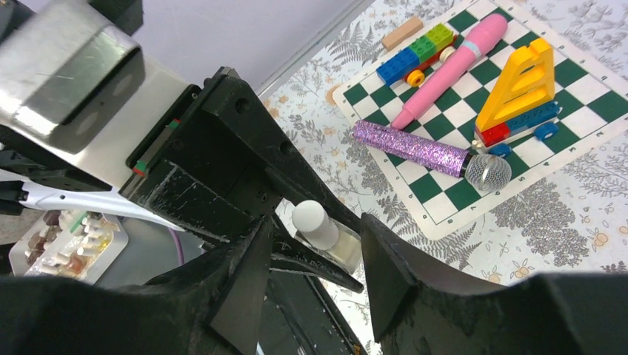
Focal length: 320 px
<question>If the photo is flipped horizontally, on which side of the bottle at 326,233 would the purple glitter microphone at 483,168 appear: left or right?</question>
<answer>left</answer>
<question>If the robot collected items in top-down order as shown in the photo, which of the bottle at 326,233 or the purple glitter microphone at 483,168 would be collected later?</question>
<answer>the bottle</answer>
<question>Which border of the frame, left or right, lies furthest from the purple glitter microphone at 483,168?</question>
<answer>left</answer>
